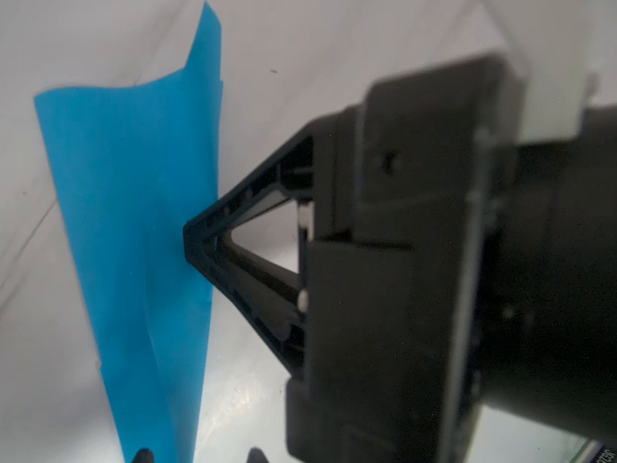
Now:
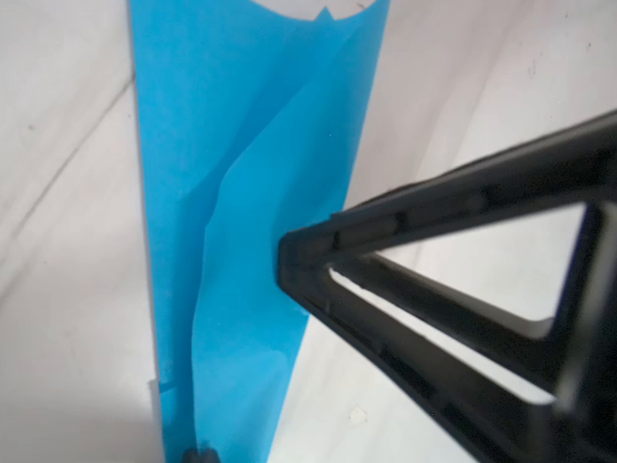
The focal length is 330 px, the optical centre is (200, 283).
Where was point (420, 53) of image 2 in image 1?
[335, 95]
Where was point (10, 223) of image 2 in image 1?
[12, 252]
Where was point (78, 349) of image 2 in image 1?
[57, 332]
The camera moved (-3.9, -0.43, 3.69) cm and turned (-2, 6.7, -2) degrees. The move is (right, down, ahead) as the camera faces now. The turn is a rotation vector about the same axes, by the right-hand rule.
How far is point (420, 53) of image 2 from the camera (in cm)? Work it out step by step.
In image 1: (335, 95)
Lens distortion: small, but non-square pixels can throw off triangulation
Depth: about 13.8 cm
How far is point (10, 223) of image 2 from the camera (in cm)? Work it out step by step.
In image 1: (12, 252)
Lens distortion: small
Corrected for the turn = (12, 252) rotated by (2, -6.7, 2) degrees = (-42, 230)
Parallax in x = -42 - 10 = -52 px
Pixels from centre = -42 - 200 = -242 px
Depth = (focal length * move right - pixels from centre * move ahead) / parallax = (330 * (-3.9) - (-242) * 3.69) / (-52) = (-1287 - (-892.98)) / (-52) = -394.02 / (-52) = 7.6 cm
